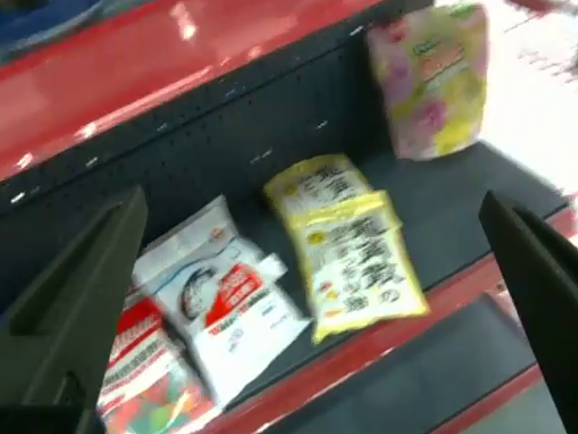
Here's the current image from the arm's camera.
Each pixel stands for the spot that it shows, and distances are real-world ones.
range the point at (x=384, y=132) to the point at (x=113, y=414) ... 53.9cm
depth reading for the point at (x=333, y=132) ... 69.3cm
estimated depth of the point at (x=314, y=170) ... 67.1cm
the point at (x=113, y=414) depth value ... 48.6cm
